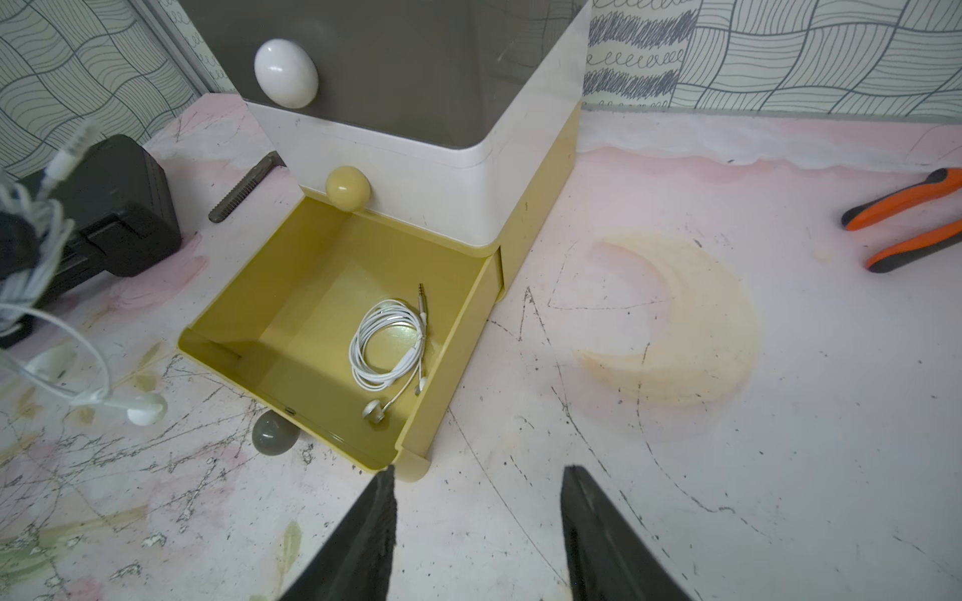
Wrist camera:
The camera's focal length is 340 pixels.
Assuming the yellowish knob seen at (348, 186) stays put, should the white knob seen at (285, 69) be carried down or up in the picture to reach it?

Down.

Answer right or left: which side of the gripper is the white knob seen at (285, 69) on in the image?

Left.

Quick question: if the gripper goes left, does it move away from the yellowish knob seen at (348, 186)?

No.

